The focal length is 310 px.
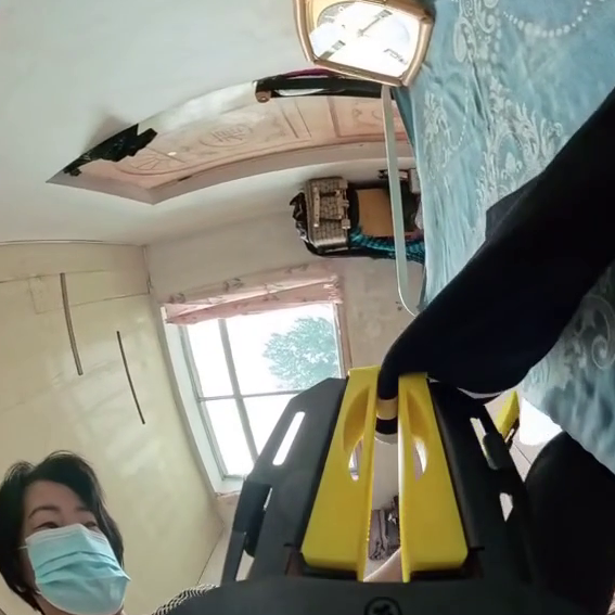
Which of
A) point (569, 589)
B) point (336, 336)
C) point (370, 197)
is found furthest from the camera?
point (336, 336)

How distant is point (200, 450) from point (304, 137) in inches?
171.58

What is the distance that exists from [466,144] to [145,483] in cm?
437.4

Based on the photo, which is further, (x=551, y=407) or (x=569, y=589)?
(x=551, y=407)

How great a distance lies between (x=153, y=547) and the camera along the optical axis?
2.883 m

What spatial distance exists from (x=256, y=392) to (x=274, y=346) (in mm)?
745

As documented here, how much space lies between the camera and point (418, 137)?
98.5 centimetres

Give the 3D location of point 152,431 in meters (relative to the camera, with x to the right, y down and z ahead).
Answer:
(-2.153, 1.490, 3.688)

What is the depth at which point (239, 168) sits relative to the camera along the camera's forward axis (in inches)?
94.69

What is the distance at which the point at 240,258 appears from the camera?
12.316 feet

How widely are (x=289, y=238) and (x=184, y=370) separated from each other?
2.413 metres

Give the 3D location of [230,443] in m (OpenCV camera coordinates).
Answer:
(-1.306, 2.050, 4.523)

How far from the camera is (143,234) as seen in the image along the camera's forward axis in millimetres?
3547

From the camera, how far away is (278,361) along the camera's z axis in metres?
4.026

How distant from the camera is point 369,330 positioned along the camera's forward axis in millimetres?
3550

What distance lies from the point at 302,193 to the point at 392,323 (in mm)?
1759

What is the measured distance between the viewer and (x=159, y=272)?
4.075 m

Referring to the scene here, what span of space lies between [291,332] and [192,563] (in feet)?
12.108

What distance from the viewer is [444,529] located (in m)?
0.050

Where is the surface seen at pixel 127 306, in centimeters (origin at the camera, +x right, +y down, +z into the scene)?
(-231.8, -11.8, 371.4)

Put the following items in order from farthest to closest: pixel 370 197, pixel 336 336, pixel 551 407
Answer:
pixel 336 336
pixel 370 197
pixel 551 407

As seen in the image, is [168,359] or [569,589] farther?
[168,359]

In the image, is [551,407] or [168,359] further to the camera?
[168,359]
